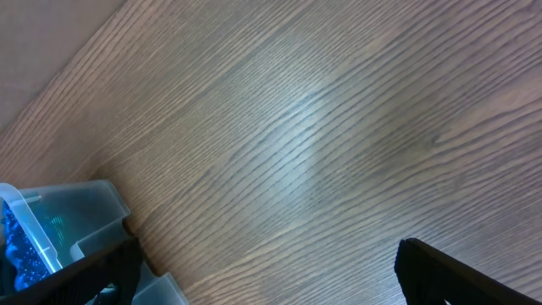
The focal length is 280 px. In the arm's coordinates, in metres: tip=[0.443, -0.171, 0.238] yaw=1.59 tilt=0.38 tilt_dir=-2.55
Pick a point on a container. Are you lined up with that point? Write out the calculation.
Container: at (70, 215)
Where the gripper would land: (313, 158)
Offset right in the image ≈ -0.284 m
Offset up in the image ≈ -0.071 m
Image right, in the arm's axes = (cos(yaw), sin(yaw)) = (cos(1.59), sin(1.59)) = (-0.019, 1.000)
Image up, in the arm's axes = (-sin(yaw), cos(yaw)) = (-1.000, -0.019)
Move = offset right * image right + offset up * image up = -0.284 * (-0.019, 1.000) + (-0.071) * (-1.000, -0.019) = (0.076, -0.283) m
Target = tip + move = (0.443, -0.171) + (0.076, -0.283) = (0.519, -0.454) m
Length of the move = sqrt(0.076^2 + (-0.283)^2) = 0.293 m
Lined up (within 0.02 m)? 0.293 >= 0.02, so no
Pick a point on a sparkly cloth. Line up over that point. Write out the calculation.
Sparkly cloth: at (21, 254)
Where the gripper would land: (313, 158)
Offset right in the image ≈ -0.311 m
Offset up in the image ≈ -0.104 m
Image right, in the arm's axes = (cos(yaw), sin(yaw)) = (cos(1.59), sin(1.59)) = (-0.019, 1.000)
Image up, in the arm's axes = (-sin(yaw), cos(yaw)) = (-1.000, -0.019)
Move = offset right * image right + offset up * image up = -0.311 * (-0.019, 1.000) + (-0.104) * (-1.000, -0.019) = (0.110, -0.309) m
Target = tip + move = (0.443, -0.171) + (0.110, -0.309) = (0.553, -0.480) m
Length of the move = sqrt(0.110^2 + (-0.309)^2) = 0.328 m
Lined up already (within 0.02 m)? 0.328 >= 0.02, so no
